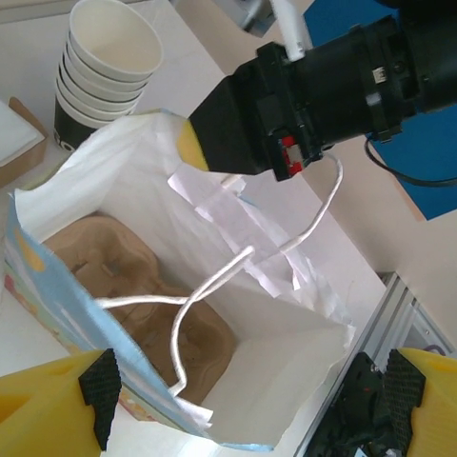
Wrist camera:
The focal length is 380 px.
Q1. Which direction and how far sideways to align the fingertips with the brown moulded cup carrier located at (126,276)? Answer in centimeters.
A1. Left: 13.7 centimeters

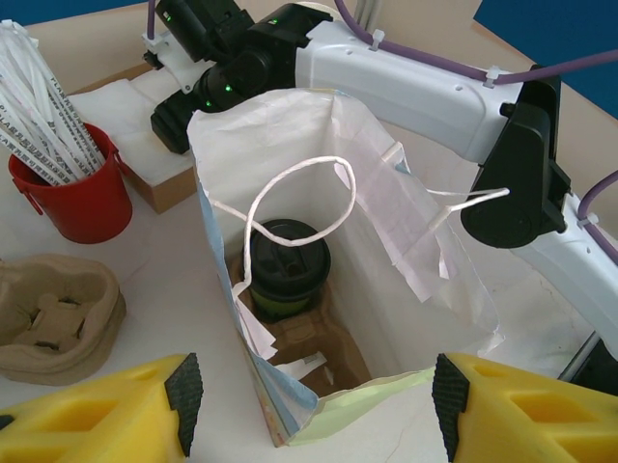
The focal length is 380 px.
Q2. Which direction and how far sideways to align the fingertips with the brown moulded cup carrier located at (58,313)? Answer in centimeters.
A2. Left: 25.1 centimeters

